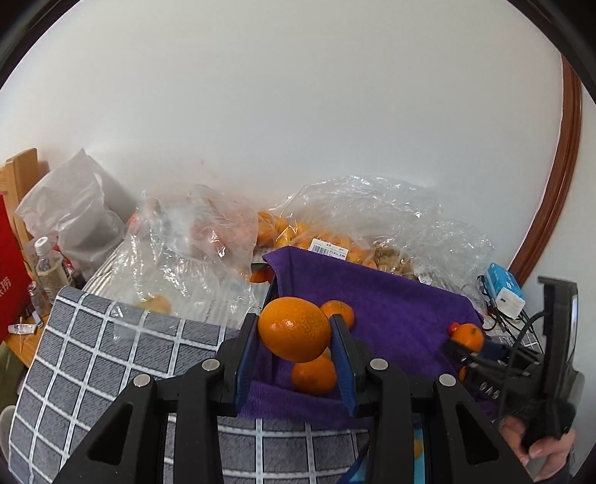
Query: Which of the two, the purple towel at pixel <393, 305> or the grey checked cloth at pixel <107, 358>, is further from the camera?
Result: The purple towel.
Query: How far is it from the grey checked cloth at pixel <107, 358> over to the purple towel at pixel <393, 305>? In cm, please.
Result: 36.2 centimetres.
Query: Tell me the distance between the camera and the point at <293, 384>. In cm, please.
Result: 17.3 centimetres.
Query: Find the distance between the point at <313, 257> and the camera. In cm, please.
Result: 31.8 centimetres.
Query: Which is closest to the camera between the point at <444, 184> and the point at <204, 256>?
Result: The point at <204, 256>.
